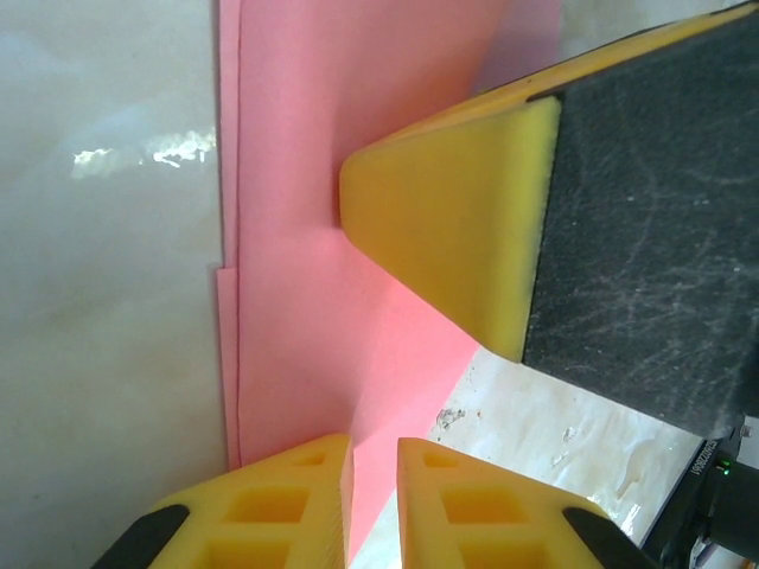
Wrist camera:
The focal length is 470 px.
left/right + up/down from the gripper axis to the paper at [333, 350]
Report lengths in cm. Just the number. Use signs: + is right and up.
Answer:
[-0.8, 2.1]
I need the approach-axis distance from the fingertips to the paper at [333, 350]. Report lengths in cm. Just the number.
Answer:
0.8
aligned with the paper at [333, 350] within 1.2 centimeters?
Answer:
no
